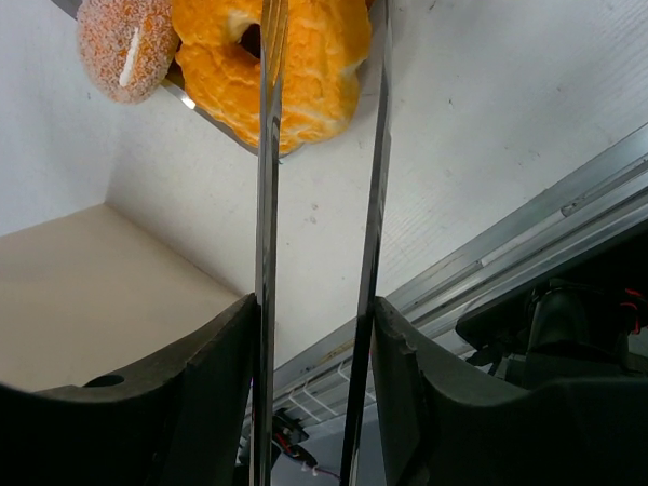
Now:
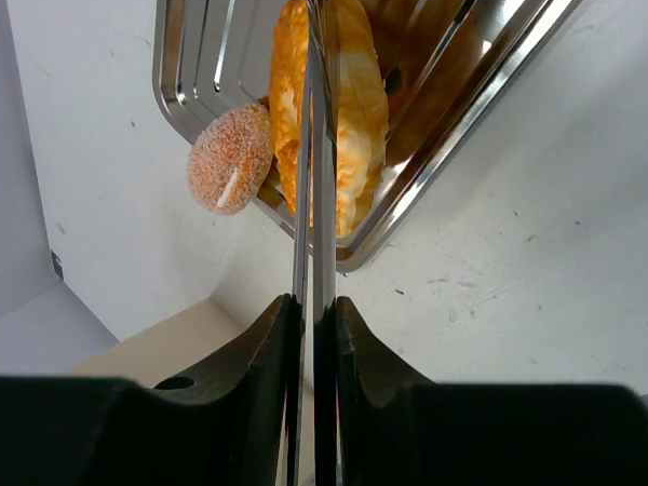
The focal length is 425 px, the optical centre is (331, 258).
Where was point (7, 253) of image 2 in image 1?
out of view
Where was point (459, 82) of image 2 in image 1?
out of view
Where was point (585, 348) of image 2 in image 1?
[499, 139]
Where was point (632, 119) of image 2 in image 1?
out of view
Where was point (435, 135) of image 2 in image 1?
out of view
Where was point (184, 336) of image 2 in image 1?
[73, 236]
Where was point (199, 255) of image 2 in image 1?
[81, 146]
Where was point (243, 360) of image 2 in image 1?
on the gripper
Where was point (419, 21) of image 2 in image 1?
out of view
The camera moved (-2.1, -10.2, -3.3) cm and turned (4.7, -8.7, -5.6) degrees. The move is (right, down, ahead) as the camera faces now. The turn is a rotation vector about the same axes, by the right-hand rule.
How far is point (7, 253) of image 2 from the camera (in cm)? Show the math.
In image 1: out of view, so can't triangulate
Estimated depth ≈ 84.5 cm
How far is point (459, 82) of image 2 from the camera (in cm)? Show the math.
In image 1: out of view, so can't triangulate
Estimated depth ≈ 24.2 cm
